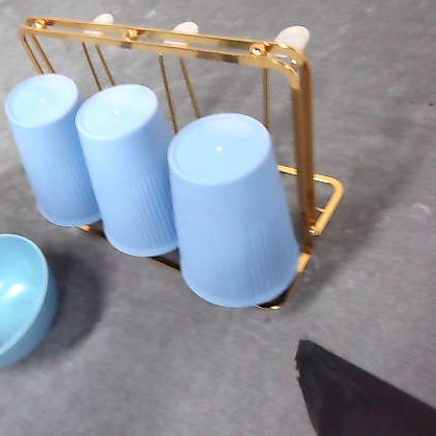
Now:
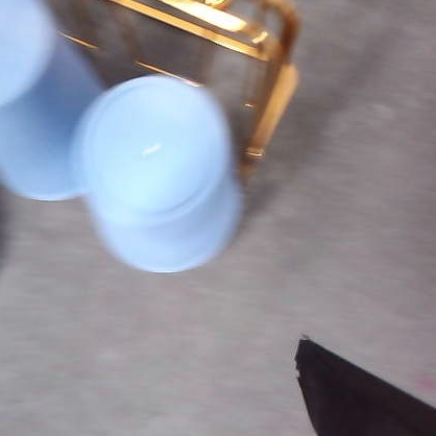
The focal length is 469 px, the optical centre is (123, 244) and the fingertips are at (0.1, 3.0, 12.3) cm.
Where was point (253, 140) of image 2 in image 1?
[309, 216]
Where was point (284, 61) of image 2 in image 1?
[308, 96]
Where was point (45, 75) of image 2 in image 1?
[148, 126]
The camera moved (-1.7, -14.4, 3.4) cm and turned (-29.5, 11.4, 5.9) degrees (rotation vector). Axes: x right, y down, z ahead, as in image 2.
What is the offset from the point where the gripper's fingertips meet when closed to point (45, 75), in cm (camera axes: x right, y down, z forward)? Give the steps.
Match in image 1: (148, 126)
Lens distortion: small
With the camera's turn undone = (148, 126) rotated by (29.5, -11.4, -5.9) degrees = (12, -205)
Shift in y = -205 - 75 = -280 px
Pixels from centre = -205 - 244 = -449 px
Depth = (focal length * move down - pixels from centre * move ahead) / shift = (469 * (-14.4) - (-449) * 3.4) / (-280) = (-6753.6 - (-1526.6)) / (-280) = -5227 / (-280) = 18.7 cm
Right of the camera = (x - centre x) * depth / focal length = (45 - 123) * 18.7 / 469 = -3.1 cm
Down from the camera = (y - centre y) * depth / focal length = (75 - 244) * 18.7 / 469 = -6.7 cm
From the fingertips = (right, down, depth) - fingertips = (-3.1, -6.7, 18.7) - (0.1, 3.0, 12.3) = (-3.2, -9.7, 6.4) cm
Is that point where the fingertips would close? no
